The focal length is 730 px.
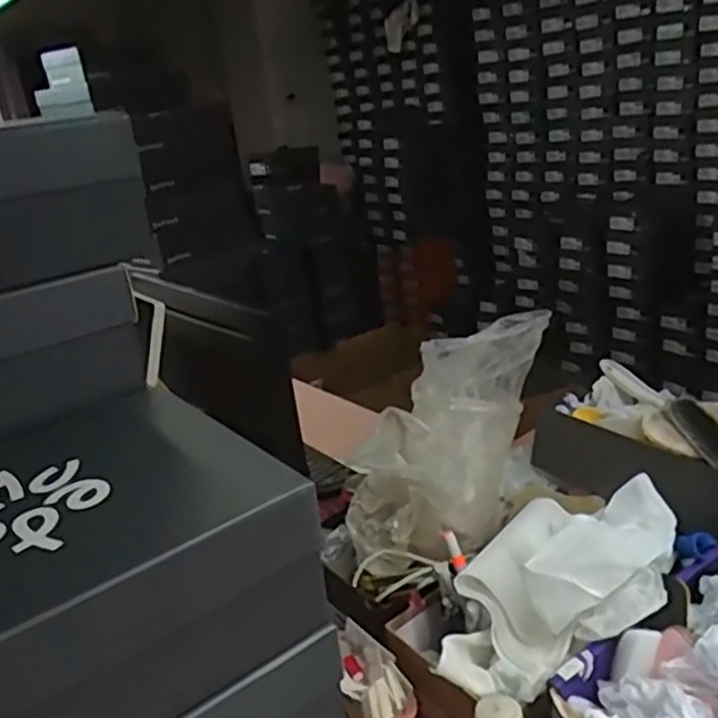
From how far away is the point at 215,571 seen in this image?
44.5cm

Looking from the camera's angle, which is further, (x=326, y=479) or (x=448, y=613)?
(x=326, y=479)

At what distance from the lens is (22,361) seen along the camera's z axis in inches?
22.35

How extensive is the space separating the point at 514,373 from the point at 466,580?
13.15 inches

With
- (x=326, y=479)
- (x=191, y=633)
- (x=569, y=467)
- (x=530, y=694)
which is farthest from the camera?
(x=326, y=479)

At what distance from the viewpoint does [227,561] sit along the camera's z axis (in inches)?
17.67

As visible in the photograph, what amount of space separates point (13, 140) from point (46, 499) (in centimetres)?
22.8

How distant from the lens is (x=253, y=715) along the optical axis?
48.9cm

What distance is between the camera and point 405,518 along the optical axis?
3.006ft

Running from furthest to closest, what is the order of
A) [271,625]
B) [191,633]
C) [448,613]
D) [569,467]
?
[569,467]
[448,613]
[271,625]
[191,633]

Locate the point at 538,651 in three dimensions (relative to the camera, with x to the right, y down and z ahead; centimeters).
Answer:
(18.5, 30.2, 76.0)

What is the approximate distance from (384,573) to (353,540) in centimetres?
6.9

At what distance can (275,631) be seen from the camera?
19.09 inches

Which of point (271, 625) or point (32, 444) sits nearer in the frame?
point (271, 625)

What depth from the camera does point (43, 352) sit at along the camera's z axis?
574 mm

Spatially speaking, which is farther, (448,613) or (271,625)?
(448,613)

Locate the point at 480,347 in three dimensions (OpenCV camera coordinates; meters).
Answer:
(0.165, -0.016, 0.998)

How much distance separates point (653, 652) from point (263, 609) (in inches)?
16.46

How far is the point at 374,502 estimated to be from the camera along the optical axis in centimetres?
98.7

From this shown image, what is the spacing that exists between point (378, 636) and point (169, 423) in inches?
17.58

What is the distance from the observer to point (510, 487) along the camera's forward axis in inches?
40.97

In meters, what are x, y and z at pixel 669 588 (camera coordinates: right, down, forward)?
(0.317, 0.234, 0.749)

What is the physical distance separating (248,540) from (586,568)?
1.262 ft
